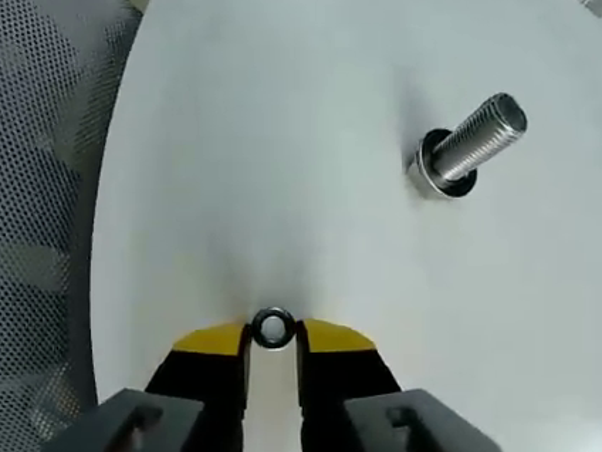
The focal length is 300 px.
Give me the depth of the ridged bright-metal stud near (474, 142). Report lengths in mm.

103 millimetres

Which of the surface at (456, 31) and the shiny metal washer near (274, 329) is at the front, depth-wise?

the shiny metal washer near (274, 329)

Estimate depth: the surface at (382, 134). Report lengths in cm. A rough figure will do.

15 centimetres

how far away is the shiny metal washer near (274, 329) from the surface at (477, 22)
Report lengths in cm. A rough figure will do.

29 centimetres

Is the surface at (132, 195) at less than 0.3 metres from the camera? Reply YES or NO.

YES

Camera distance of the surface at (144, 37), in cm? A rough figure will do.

15 centimetres

